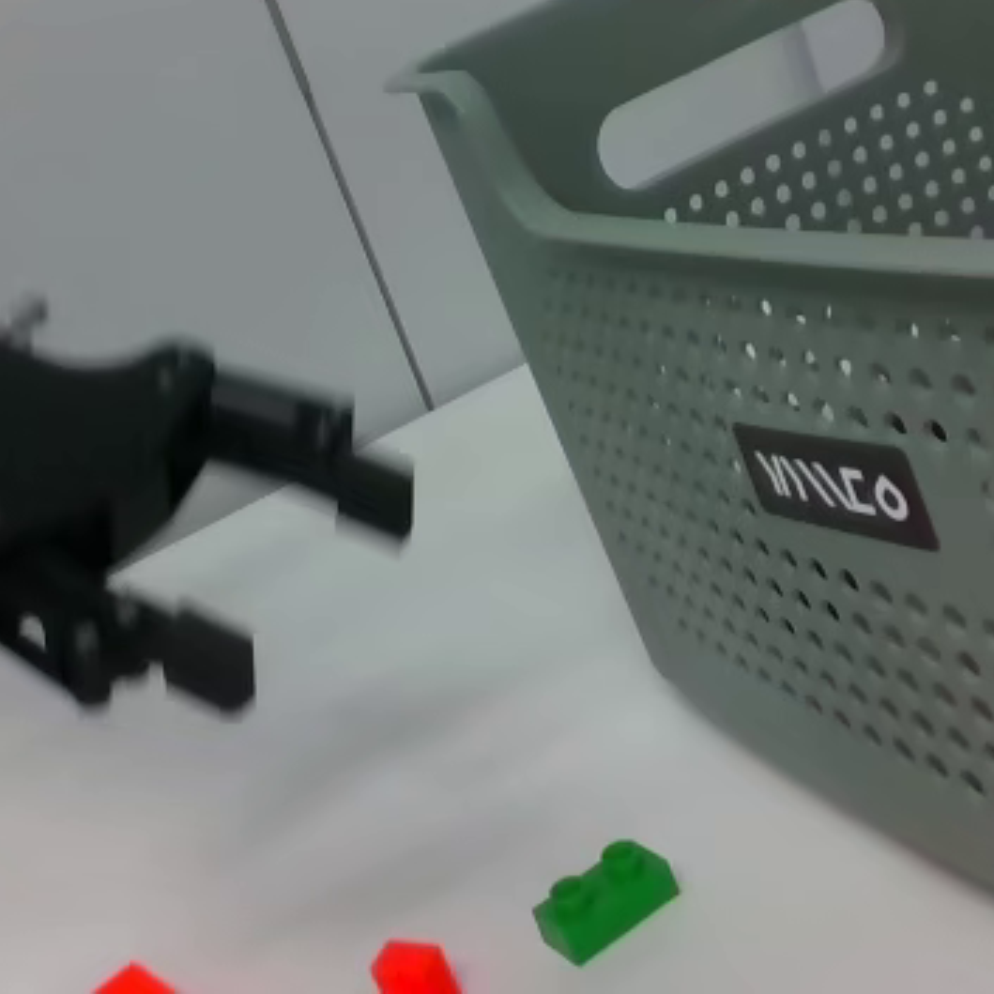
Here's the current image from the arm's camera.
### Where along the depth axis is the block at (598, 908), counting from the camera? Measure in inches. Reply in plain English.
The camera is separated from the block at (598, 908) by 15.9 inches.

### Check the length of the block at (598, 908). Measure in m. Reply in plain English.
The real-world length of the block at (598, 908) comes to approximately 0.034 metres.

